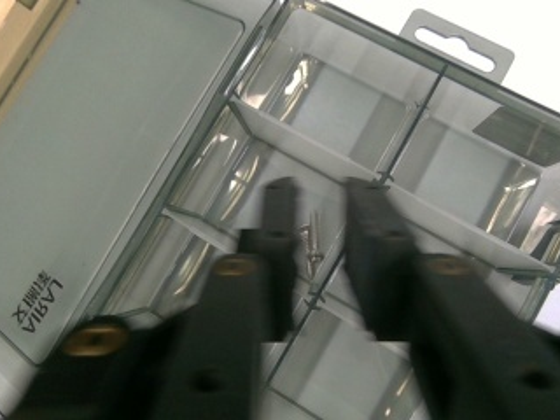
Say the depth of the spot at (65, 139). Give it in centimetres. 18.3 cm
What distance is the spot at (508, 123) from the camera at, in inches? 5.6 in
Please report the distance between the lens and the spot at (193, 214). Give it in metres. 0.170 m
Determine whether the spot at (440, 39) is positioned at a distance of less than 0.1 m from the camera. no
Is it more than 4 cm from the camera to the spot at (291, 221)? yes
